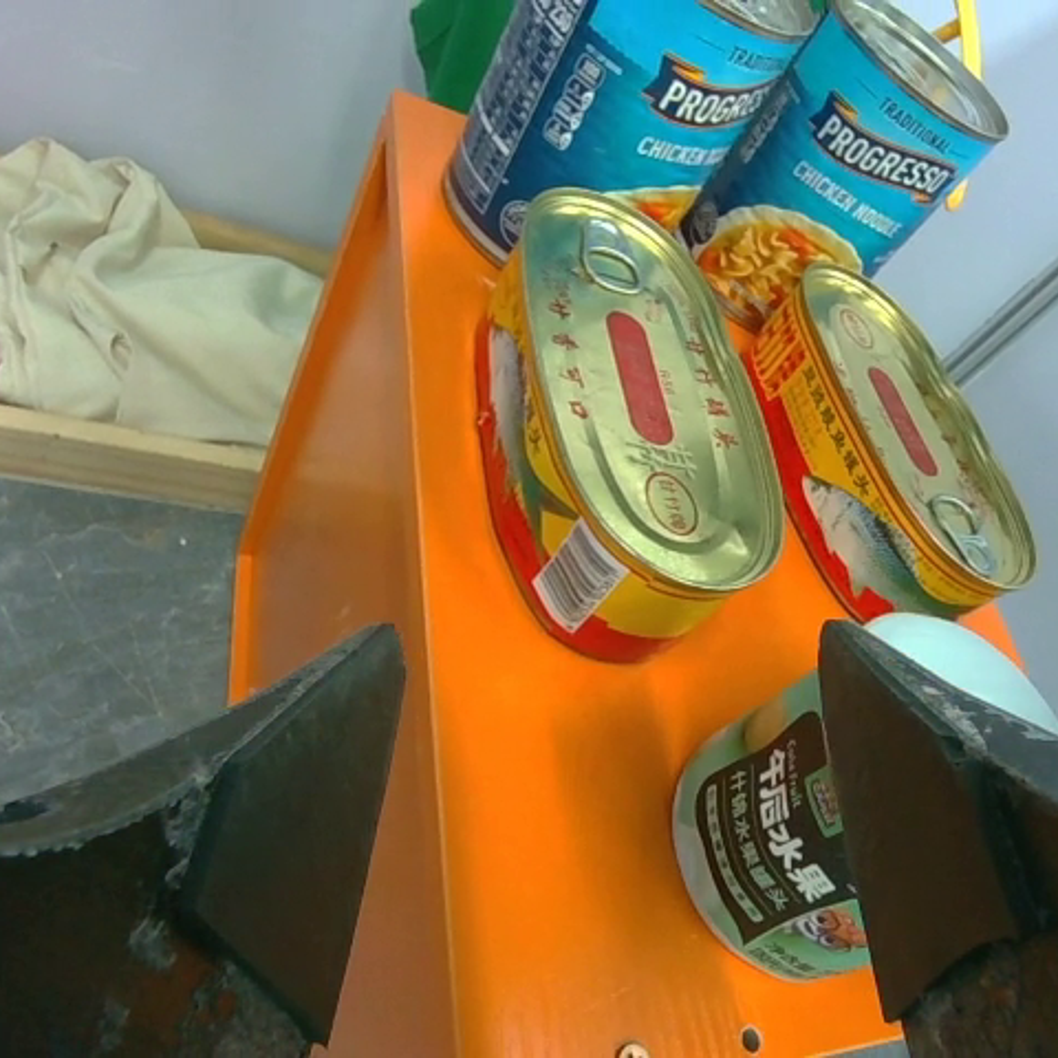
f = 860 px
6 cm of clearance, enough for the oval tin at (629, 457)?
No.
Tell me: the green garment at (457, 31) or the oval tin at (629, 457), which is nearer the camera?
oval tin
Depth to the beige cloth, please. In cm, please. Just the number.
54.1
